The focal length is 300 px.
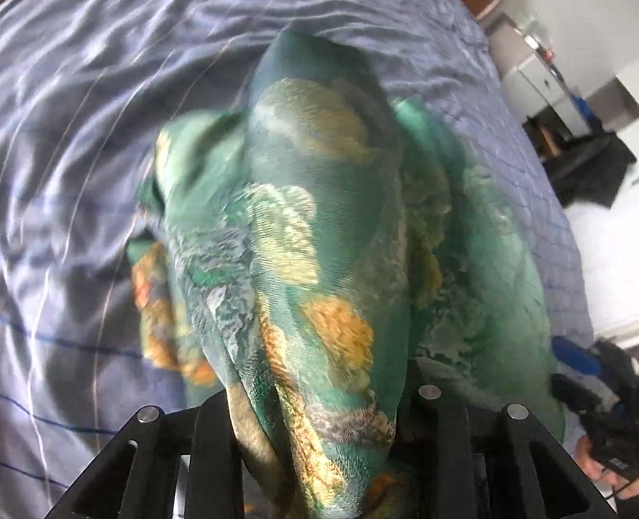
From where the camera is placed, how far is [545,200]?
0.507 metres

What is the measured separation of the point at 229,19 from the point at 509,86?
1.645 metres

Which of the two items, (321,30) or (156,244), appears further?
(321,30)

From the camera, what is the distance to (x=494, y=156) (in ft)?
1.489

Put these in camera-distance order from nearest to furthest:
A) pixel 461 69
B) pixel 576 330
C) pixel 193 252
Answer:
pixel 193 252, pixel 576 330, pixel 461 69

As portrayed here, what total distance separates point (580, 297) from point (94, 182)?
2.614 ft

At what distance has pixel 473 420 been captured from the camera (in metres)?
0.067

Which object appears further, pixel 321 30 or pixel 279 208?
pixel 321 30

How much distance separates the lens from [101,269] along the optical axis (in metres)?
0.142

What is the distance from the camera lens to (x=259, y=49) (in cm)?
24.8

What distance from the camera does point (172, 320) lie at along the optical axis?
0.142 metres

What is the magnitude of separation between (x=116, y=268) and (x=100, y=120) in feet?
0.362

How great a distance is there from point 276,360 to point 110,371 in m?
0.122

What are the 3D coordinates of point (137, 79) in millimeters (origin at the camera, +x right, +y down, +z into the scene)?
(-148, -144, 173)

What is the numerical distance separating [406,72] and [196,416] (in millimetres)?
543

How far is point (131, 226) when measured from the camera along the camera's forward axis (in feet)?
0.517

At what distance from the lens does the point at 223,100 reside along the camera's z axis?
215 mm

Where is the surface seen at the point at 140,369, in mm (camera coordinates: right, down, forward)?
(-99, 60, 134)

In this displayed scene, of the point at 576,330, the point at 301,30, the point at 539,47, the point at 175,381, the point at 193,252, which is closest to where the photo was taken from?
the point at 193,252

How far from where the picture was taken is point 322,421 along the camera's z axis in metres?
0.061

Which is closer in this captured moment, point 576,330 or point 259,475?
point 259,475

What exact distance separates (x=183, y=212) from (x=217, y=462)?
97 millimetres

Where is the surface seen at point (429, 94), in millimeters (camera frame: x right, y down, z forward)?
(186, -283, 427)
